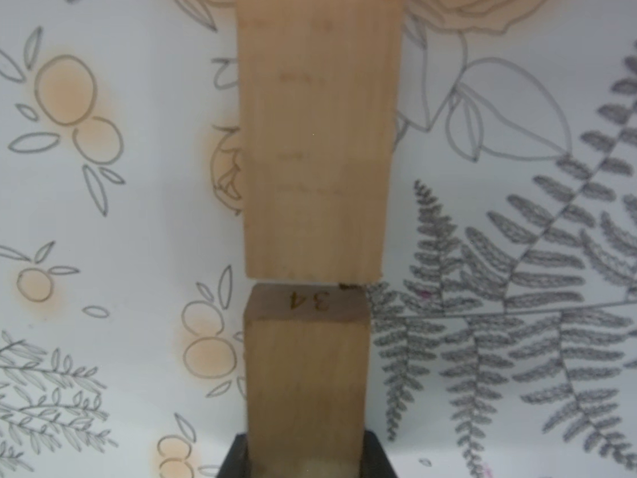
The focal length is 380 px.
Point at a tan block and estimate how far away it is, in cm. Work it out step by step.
Position in the image: (302, 393)
Endpoints: (248, 429), (363, 429)
Size in pixels = 363 - 248 = 115 px
Real size ≈ 2.4 cm
Depth = focal length · real size / size in pixels = 380 · 2.4 / 115 = 7.9 cm
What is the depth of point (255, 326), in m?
0.072
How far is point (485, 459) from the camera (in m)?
0.098
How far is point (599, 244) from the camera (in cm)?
7.9
